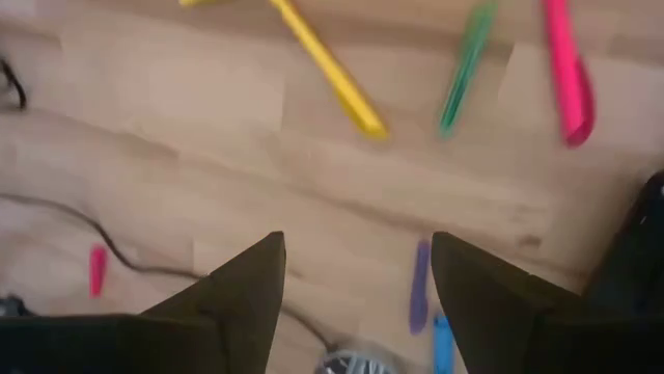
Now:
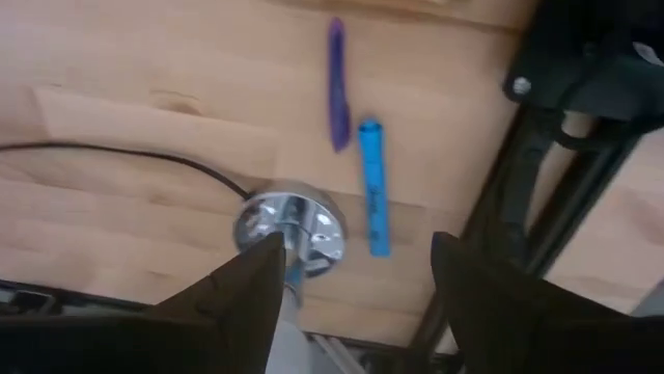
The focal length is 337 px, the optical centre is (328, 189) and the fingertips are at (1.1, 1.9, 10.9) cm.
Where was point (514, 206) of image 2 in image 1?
out of view
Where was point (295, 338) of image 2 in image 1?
out of view
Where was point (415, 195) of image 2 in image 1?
out of view
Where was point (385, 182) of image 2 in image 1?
[453, 368]
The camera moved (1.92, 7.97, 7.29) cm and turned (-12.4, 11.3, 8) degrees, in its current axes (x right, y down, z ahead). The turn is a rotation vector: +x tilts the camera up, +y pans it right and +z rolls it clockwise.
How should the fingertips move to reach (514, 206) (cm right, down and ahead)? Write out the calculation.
Match in image 1: out of view, so can't triangulate
Estimated depth ≈ 22.6 cm
Right of the camera = (x − centre x) × depth / focal length = (514 − 328) × 22.6 / 337 = 12.5 cm
Down from the camera = (y − centre y) × depth / focal length = (206 − 189) × 22.6 / 337 = 1.1 cm
From the fingertips = (right, down, depth) − fingertips = (12.5, 1.1, 22.6) − (1.1, 1.9, 10.9) = (11.4, -0.8, 11.7) cm
Would closing now pinch that exact spot? no
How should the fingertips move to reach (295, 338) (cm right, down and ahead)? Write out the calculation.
Match in image 1: out of view, so can't triangulate
Estimated depth ≈ 19.2 cm
Right of the camera = (x − centre x) × depth / focal length = (295 − 328) × 19.2 / 337 = -1.9 cm
Down from the camera = (y − centre y) × depth / focal length = (338 − 189) × 19.2 / 337 = 8.5 cm
From the fingertips = (right, down, depth) − fingertips = (-1.9, 8.5, 19.2) − (1.1, 1.9, 10.9) = (-3.0, 6.6, 8.3) cm
Would closing now pinch that exact spot? no
